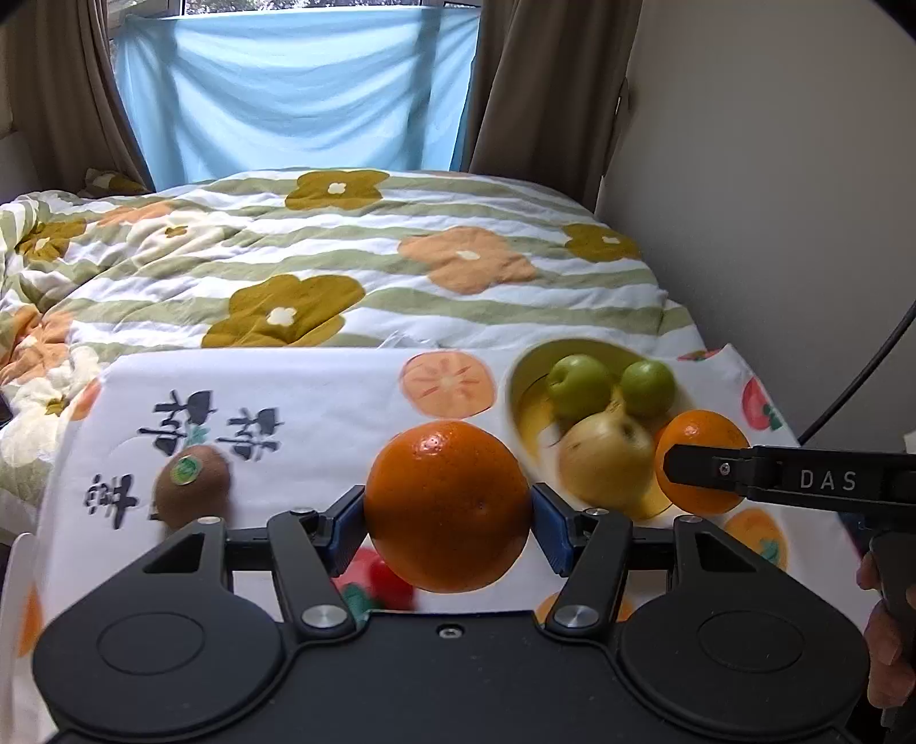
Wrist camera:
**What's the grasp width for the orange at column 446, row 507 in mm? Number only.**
52

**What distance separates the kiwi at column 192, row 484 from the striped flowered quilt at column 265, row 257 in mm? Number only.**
725

